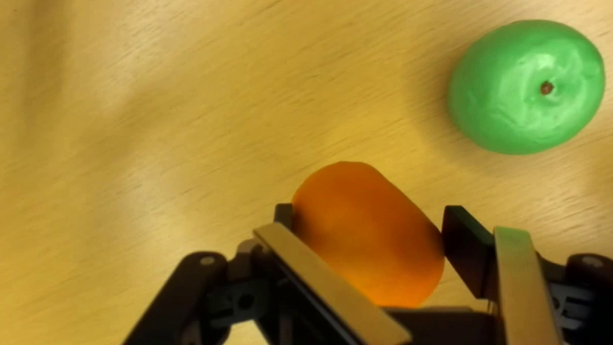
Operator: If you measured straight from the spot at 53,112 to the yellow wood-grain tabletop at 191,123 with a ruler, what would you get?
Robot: 0.128 m
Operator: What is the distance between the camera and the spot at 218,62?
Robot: 0.290 m
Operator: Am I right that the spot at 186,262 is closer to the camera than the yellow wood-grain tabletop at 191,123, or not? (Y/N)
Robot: Y
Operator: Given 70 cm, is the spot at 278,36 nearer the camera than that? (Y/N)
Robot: Y
